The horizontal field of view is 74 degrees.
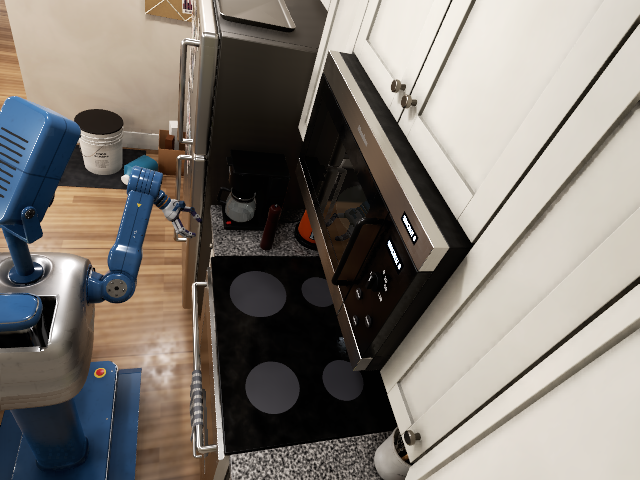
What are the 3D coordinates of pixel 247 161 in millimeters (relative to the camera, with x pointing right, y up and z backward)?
(-285, 309, -1672)

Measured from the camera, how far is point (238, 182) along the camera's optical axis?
1.67 metres

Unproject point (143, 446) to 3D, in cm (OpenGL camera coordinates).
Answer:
(-82.9, -97.0, -199.6)

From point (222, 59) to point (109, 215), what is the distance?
6.152ft

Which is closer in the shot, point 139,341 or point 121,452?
point 121,452

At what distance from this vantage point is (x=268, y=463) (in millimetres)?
1229

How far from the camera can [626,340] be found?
437mm

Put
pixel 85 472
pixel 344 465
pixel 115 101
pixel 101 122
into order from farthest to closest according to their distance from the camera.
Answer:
pixel 115 101 → pixel 101 122 → pixel 85 472 → pixel 344 465

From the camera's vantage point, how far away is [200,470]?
190.2 centimetres

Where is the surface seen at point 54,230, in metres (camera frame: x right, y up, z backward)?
(-1.690, 0.060, -2.707)

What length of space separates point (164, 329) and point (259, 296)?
1078mm

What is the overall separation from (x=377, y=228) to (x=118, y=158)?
9.292 feet

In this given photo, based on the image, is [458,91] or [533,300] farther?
[458,91]

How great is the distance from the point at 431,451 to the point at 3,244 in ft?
9.03

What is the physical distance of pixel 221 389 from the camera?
4.412ft

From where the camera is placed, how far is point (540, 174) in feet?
1.94

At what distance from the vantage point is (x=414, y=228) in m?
0.76

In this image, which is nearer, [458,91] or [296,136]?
[458,91]

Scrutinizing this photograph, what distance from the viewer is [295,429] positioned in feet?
4.33

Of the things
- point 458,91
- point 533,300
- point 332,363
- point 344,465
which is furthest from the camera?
point 332,363

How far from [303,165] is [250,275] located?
538 mm

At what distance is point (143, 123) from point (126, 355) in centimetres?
190.2

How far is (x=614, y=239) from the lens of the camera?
19.36 inches
